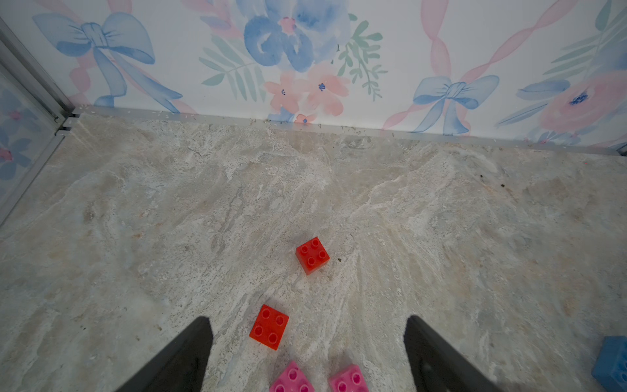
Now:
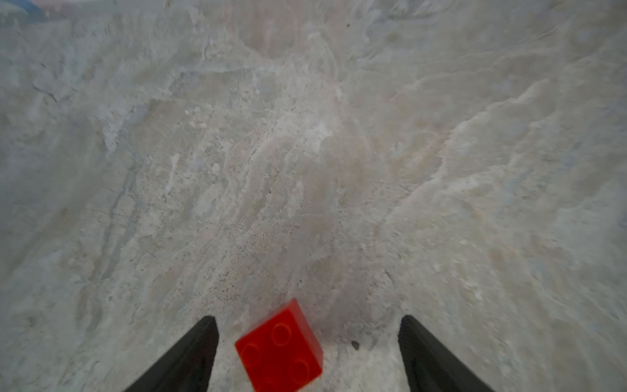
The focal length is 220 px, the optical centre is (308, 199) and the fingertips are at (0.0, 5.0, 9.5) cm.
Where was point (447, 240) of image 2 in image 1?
[372, 224]
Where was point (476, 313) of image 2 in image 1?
[383, 249]
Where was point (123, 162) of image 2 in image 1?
[236, 185]
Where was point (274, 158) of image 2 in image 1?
[305, 190]
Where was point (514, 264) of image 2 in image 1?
[395, 234]
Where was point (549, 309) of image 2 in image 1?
[407, 249]
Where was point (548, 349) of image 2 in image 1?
[407, 262]
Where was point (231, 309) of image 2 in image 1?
[287, 245]
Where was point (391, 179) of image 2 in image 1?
[351, 202]
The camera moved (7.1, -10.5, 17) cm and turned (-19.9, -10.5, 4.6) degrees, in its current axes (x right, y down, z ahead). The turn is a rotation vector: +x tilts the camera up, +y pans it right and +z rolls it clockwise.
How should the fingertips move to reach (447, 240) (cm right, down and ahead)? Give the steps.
Match in image 1: (372, 224)
Lens distortion: small
Without the rotation = (372, 224) rotated by (19.9, 10.5, -4.6) degrees = (420, 138)
Parallax in y = 138 − 240 = -102 px
Pixels from centre = 138 − 199 = -61 px
Depth = (focal length × move down − pixels from centre × move ahead) / parallax = (220 × (-10.5) − (-61) × 17) / (-102) = (-2310 − (-1037)) / (-102) = -1273 / (-102) = 12.5 cm
Right of the camera = (x − centre x) × depth / focal length = (447 − 308) × 12.5 / 220 = 7.9 cm
Down from the camera = (y − centre y) × depth / focal length = (240 − 199) × 12.5 / 220 = 2.3 cm
Offset = (right, down, depth) − fingertips = (7.9, 2.3, 12.5) − (0.0, 5.0, 9.5) = (7.9, -2.7, 3.0) cm
Between the fingers? no
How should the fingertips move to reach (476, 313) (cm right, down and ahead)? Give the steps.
Match in image 1: (383, 249)
Lens distortion: small
Without the rotation = (383, 249) rotated by (19.9, 10.5, -4.6) degrees = (431, 164)
Parallax in y = 164 − 313 = -149 px
Pixels from centre = 164 − 199 = -35 px
Depth = (focal length × move down − pixels from centre × move ahead) / parallax = (220 × (-10.5) − (-35) × 17) / (-149) = (-2310 − (-595)) / (-149) = -1715 / (-149) = 11.5 cm
Right of the camera ≈ 8.8 cm
Down from the camera ≈ 5.6 cm
Offset = (right, down, depth) − fingertips = (8.8, 5.6, 11.5) − (0.0, 5.0, 9.5) = (8.8, 0.6, 2.0) cm
Between the fingers? no
